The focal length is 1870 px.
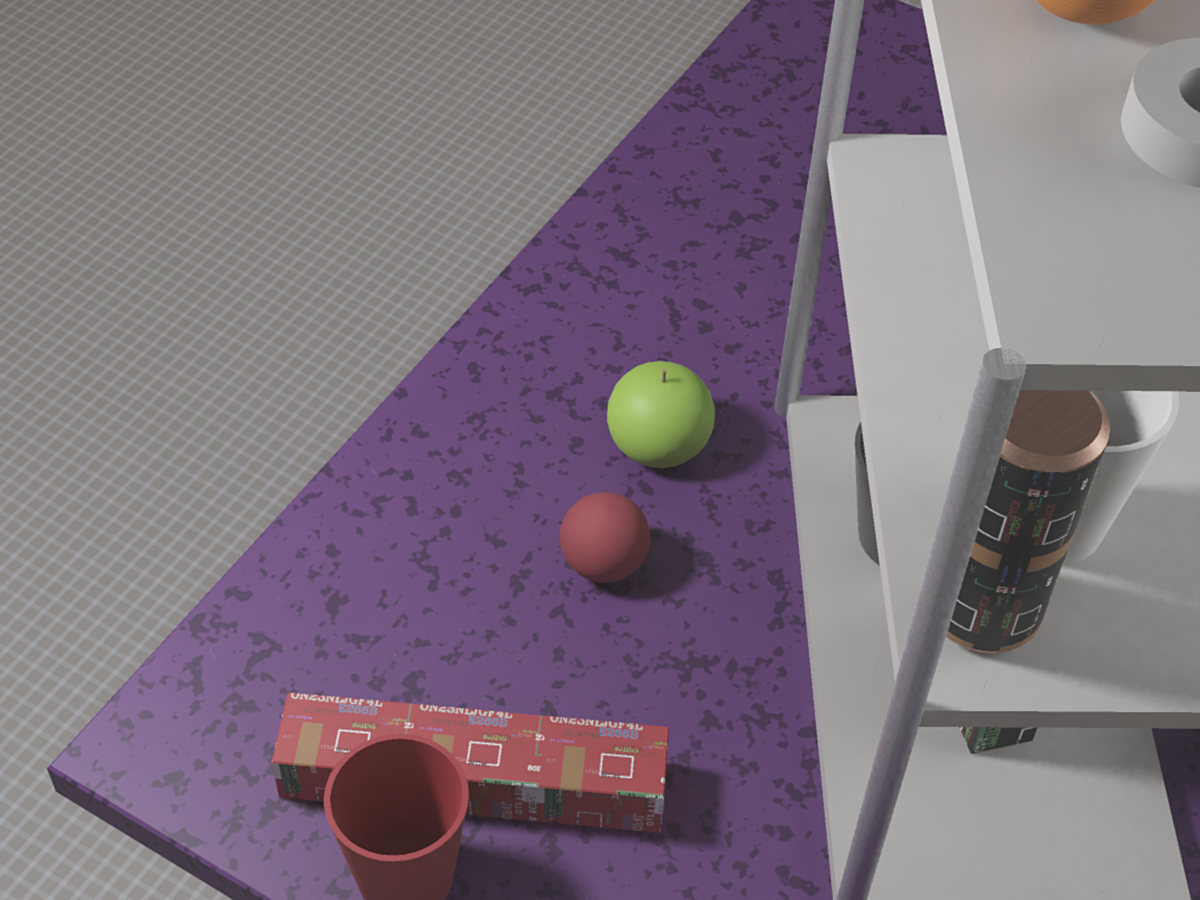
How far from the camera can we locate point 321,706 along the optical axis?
3.357 feet

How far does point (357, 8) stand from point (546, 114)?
353 millimetres

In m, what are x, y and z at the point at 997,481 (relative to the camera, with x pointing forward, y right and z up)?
(0.738, 0.157, -0.012)

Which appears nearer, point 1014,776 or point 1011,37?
point 1011,37

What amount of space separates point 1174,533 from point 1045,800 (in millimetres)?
221

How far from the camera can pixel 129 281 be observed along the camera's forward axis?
2314mm

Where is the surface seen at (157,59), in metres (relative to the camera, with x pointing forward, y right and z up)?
(2.590, -0.612, 0.540)

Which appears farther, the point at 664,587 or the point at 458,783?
the point at 664,587

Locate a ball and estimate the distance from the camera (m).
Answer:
(605, 537), 1.090 m

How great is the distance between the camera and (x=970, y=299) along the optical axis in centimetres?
96.4

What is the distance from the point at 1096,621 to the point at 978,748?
0.223 metres

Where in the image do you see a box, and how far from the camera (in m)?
(492, 758), 1.005 m

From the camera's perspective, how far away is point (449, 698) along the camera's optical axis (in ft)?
3.524

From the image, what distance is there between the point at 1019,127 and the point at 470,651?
1.669ft

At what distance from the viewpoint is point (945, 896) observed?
0.988 metres

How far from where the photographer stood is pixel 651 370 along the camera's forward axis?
45.66 inches

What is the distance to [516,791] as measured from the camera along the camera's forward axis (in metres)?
1.001

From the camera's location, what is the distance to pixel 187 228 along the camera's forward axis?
2377 millimetres

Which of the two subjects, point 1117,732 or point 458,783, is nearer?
point 458,783
